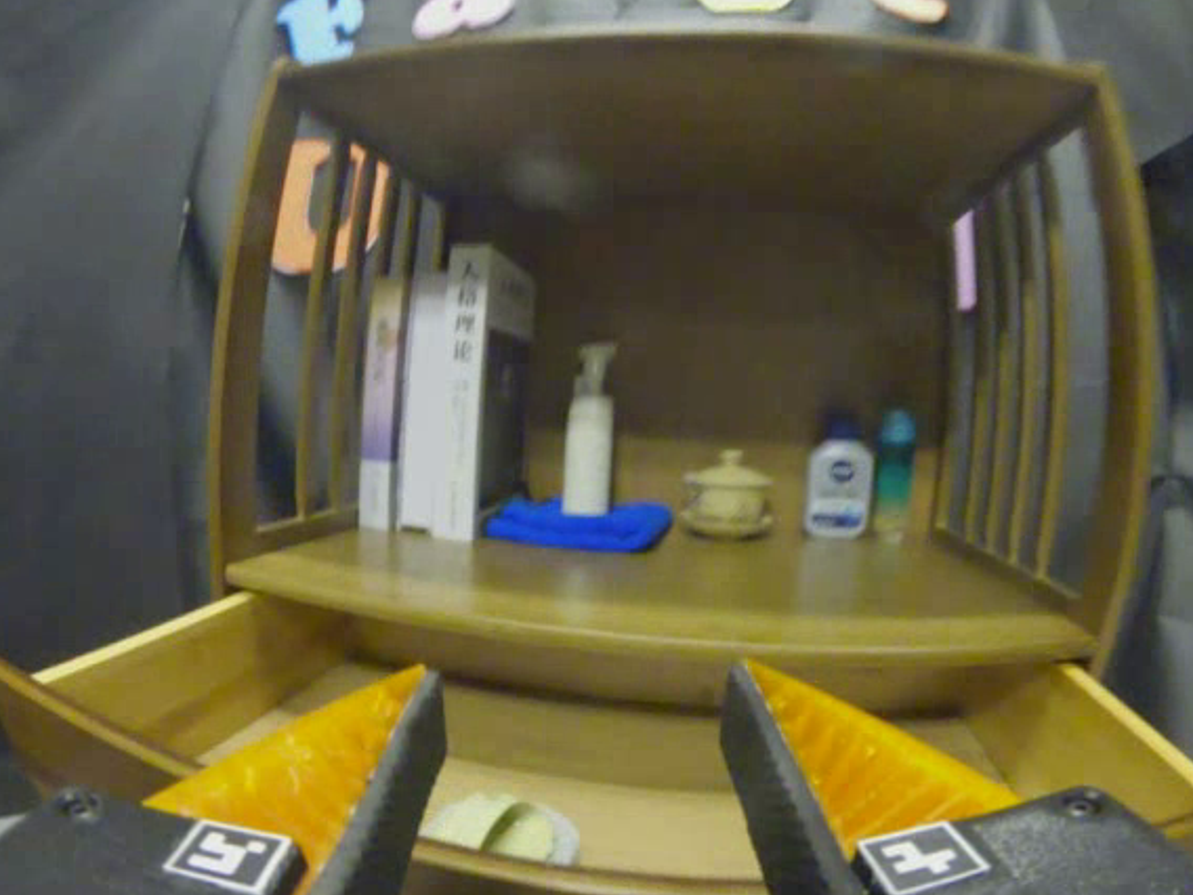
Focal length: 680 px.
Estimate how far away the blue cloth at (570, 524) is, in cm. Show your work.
Physical span ≈ 14.5 cm
Endpoints: (488, 521), (666, 528)
Span in the image = √((666 − 488)² + (528 − 521)²) = 178 px
Depth = focal length × physical span / span in the image = 680 × 14.5 / 178 = 55.4 cm
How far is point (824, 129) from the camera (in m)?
0.43
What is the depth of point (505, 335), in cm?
58.2
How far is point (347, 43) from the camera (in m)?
1.14
